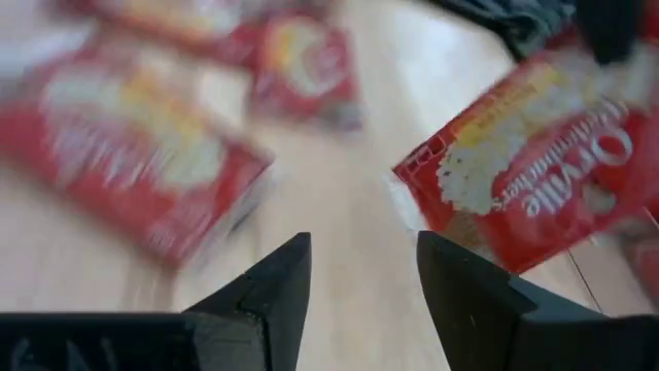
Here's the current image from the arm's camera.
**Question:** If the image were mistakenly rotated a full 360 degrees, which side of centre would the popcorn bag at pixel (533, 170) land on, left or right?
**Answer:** right

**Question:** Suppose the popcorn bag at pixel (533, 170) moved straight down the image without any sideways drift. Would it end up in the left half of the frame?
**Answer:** no

